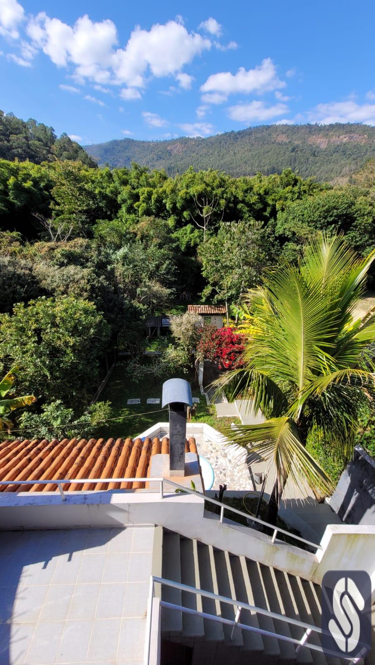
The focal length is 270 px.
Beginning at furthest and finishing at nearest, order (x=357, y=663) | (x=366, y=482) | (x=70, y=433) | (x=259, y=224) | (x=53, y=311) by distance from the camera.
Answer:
(x=259, y=224)
(x=53, y=311)
(x=70, y=433)
(x=366, y=482)
(x=357, y=663)

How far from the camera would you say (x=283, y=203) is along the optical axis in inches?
1222

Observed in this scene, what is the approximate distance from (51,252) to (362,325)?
59.5 feet

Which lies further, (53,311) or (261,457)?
(53,311)

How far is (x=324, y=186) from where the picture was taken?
119 feet

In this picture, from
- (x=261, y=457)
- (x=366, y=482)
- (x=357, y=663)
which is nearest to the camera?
(x=261, y=457)

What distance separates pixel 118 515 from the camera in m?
4.01

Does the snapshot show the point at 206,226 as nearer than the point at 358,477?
No

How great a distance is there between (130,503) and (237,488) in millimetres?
4899

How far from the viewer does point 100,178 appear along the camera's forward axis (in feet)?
106

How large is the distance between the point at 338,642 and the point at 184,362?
1010cm

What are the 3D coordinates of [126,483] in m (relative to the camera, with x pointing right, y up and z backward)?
(-1.04, -2.56, -4.67)

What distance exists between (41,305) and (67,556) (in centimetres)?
858

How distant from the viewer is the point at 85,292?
547 inches

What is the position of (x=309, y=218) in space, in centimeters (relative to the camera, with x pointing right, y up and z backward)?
(1149, 1074, -2594)

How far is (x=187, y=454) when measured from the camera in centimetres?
509

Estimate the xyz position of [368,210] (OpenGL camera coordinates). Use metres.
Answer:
(16.37, 11.00, -24.83)

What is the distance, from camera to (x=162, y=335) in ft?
64.2

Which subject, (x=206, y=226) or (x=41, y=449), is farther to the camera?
(x=206, y=226)

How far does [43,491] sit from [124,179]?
3493 cm

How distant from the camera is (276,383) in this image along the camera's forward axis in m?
4.37

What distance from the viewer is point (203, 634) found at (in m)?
3.55

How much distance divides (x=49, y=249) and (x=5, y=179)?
1429 centimetres
